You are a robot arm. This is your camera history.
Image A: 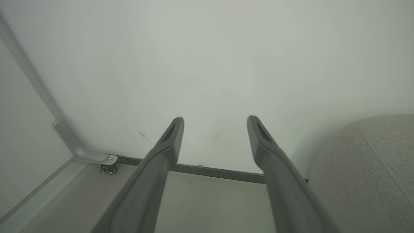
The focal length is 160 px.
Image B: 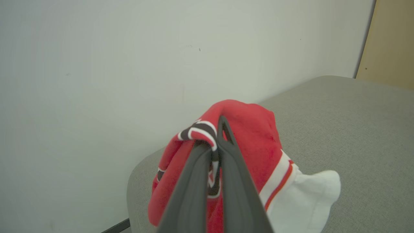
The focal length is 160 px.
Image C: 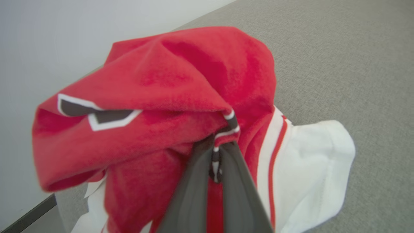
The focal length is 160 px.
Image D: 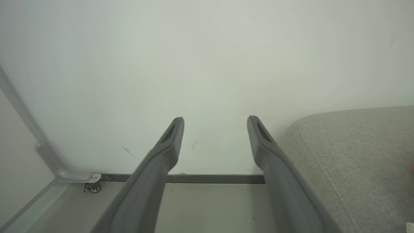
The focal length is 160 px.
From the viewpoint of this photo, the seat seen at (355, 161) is 23.1 centimeters away.
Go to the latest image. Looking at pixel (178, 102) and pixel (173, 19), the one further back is pixel (178, 102).
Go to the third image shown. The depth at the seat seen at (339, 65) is 19.8 centimeters.
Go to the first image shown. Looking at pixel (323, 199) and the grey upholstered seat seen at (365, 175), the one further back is pixel (323, 199).
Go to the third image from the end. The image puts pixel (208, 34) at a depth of 48.8 centimeters.
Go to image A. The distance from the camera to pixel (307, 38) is 28.3 centimeters.
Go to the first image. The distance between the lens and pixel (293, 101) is 35.8 centimeters.
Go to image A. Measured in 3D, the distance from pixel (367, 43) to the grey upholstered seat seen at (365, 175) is 21.8 centimeters.
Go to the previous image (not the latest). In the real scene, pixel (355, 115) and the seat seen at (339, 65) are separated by 7.2 centimeters, point to point.
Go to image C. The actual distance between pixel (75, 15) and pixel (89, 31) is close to 3.4 centimeters.
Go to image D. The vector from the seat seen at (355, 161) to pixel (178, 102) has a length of 40.4 centimeters.
